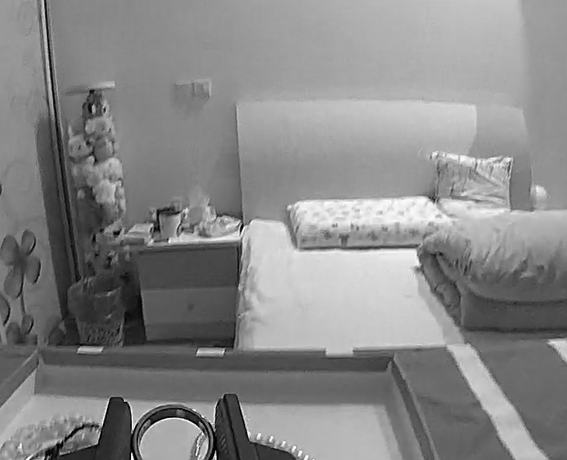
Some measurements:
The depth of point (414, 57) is 2.3 m.
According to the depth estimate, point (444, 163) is 2.2 m from the camera.
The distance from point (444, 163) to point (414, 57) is 0.5 m.
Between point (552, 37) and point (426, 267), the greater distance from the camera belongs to point (552, 37).
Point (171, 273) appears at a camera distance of 2.1 m.
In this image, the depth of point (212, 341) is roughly 2.1 m.
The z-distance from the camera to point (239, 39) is 2.2 m.
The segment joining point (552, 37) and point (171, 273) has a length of 2.4 m.
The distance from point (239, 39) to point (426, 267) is 1.4 m.
